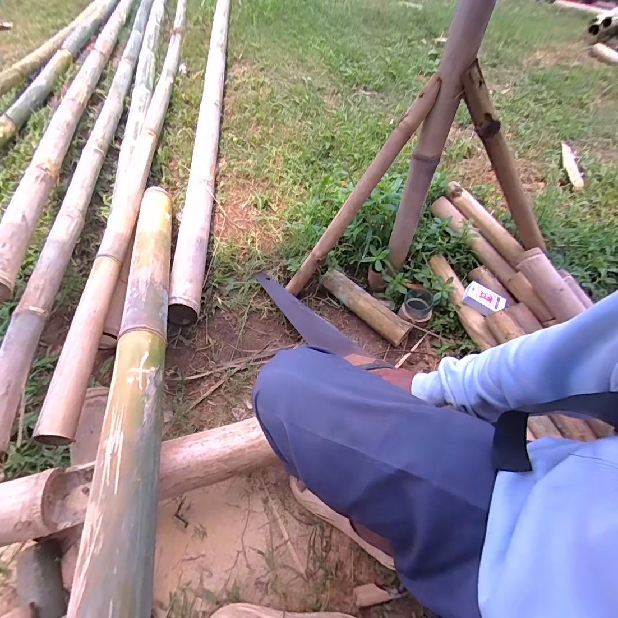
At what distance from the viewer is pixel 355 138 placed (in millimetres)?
1171

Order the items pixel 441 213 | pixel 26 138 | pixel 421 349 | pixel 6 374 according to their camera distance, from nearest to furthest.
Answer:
1. pixel 6 374
2. pixel 421 349
3. pixel 441 213
4. pixel 26 138

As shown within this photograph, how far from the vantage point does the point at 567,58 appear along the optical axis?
1.373m

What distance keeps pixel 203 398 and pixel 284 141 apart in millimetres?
955

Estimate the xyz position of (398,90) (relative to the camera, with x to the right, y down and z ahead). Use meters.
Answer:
(0.376, -0.918, 1.359)

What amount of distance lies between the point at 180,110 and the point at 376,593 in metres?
1.731

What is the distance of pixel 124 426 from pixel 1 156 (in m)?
1.151

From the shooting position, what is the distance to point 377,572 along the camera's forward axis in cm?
58.2

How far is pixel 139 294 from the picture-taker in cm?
65.8

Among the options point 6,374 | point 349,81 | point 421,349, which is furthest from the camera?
point 349,81

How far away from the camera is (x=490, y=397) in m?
0.465

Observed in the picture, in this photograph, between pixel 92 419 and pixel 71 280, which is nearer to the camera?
pixel 92 419

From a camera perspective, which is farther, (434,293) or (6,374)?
(434,293)

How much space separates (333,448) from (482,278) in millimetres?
736

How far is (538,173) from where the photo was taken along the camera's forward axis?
1071 mm

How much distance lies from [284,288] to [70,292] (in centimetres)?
57.4

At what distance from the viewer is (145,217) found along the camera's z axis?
2.878ft

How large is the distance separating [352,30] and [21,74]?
1.586 metres

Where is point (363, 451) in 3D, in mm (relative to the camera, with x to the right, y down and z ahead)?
(57, 149, 338)

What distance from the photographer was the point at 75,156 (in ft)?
3.573

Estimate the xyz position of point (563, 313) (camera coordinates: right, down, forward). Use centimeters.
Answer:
(58.0, 1.1, 73.6)

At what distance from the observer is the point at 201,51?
5.831 feet
